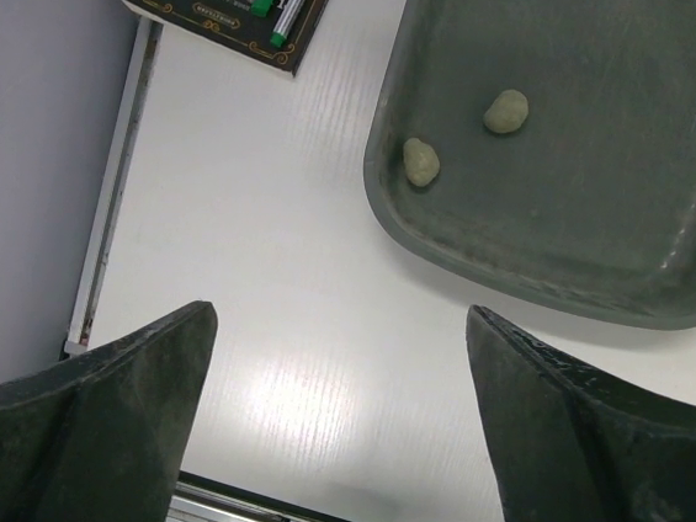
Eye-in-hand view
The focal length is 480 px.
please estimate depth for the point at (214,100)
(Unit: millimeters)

379 mm

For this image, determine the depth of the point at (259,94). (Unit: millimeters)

375 mm

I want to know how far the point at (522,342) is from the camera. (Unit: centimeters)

11.7 cm

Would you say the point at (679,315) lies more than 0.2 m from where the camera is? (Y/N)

Y

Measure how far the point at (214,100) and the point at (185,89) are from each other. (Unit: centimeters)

2.6 cm

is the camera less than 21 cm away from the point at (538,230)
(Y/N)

N

